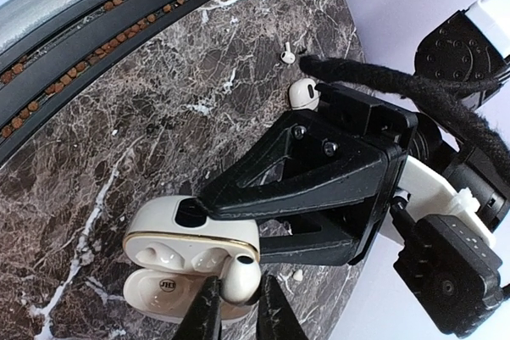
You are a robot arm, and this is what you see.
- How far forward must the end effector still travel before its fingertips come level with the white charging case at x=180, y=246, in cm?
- 1.1 centimetres
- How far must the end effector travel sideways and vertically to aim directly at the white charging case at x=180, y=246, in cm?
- 2.1 centimetres left, then 1.0 centimetres up
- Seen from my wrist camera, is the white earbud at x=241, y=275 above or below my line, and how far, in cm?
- 1.0 centimetres up
